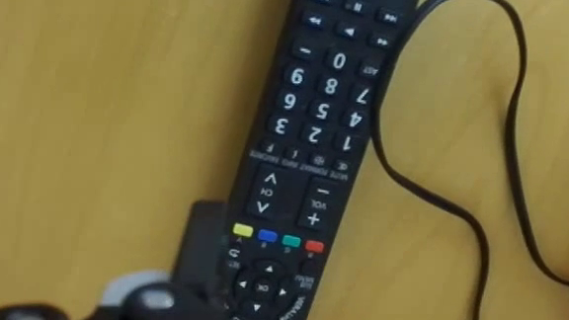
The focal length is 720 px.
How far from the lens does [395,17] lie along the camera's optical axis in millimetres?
291

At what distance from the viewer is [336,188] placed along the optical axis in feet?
1.003

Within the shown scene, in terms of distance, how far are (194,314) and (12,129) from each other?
0.212 m

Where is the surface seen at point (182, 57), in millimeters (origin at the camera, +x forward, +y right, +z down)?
(303, -43, -43)

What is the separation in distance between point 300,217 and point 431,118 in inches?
3.21

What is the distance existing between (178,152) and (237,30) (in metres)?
0.059

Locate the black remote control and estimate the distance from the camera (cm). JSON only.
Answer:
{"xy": [327, 99], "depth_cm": 29.6}

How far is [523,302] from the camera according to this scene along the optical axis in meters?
0.377

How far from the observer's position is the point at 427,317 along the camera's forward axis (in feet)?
1.202

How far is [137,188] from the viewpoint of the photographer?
0.314 meters

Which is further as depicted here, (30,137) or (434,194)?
(434,194)

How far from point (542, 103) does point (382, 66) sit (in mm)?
98

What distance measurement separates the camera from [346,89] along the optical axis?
0.971 ft

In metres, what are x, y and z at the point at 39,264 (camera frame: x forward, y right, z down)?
(0.314, -0.106, 0.045)

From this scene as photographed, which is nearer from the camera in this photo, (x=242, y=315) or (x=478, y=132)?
(x=242, y=315)

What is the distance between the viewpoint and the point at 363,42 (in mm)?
292

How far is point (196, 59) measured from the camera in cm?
30.4

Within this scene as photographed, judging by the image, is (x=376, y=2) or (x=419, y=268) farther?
(x=419, y=268)
